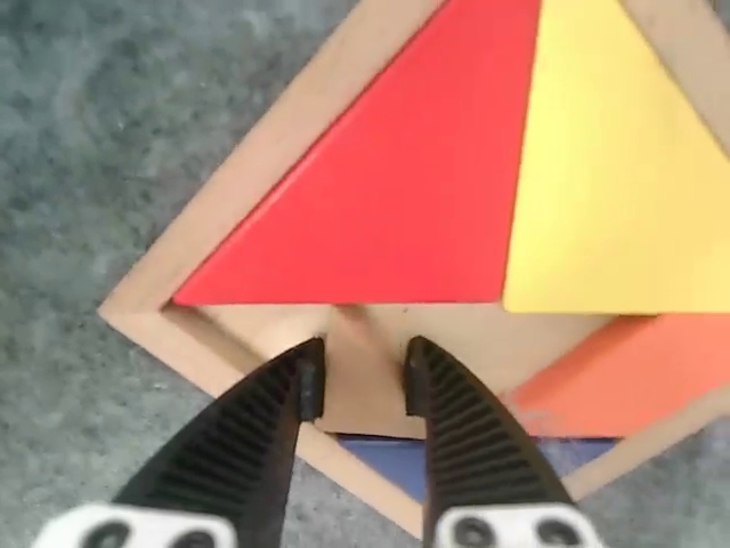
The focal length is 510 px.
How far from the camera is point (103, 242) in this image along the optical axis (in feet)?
0.361

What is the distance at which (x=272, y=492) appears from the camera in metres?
0.088

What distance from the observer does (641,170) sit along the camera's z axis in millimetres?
93

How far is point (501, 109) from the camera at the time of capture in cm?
8.6

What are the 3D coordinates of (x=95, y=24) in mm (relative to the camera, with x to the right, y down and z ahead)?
(-50, -44, 91)

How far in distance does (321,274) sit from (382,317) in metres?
0.026

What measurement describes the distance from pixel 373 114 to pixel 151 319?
0.213 ft

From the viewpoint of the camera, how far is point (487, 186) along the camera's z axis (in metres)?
0.093

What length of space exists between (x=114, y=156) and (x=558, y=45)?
0.275 ft

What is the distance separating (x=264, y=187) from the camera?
0.095 metres

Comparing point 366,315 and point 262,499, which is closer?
point 262,499

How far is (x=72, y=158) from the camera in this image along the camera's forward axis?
0.102m

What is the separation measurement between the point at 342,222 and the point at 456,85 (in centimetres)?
3.1

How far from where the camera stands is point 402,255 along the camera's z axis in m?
0.101

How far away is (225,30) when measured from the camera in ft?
0.299

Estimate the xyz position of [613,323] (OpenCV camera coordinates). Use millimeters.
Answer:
(54, 11, 118)

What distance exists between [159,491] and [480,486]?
1.98 inches

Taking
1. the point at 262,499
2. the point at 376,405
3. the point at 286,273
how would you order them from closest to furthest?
the point at 262,499 < the point at 286,273 < the point at 376,405

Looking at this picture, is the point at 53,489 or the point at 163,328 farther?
the point at 53,489

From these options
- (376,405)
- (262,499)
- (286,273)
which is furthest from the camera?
(376,405)

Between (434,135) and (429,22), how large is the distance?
1.7 centimetres

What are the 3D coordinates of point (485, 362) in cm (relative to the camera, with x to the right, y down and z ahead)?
(2.7, 2.1, 12.6)
